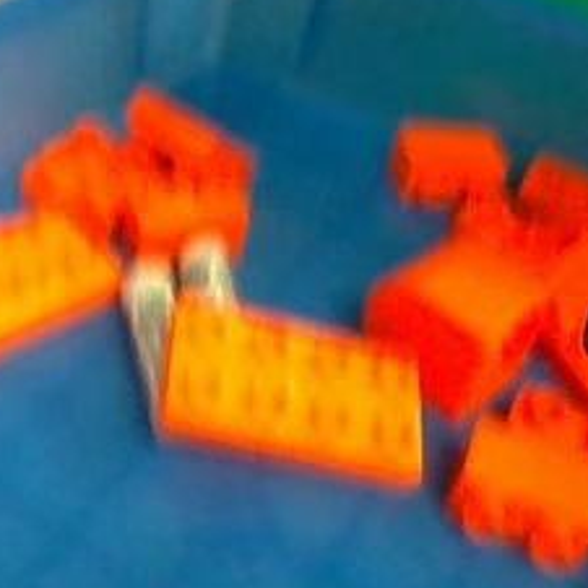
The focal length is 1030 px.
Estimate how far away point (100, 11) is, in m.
0.29
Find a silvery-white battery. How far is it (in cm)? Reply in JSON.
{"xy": [152, 292], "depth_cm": 25.3}
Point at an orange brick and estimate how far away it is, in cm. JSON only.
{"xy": [271, 386], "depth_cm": 22.6}
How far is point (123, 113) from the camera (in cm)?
32.8
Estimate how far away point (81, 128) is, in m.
0.30
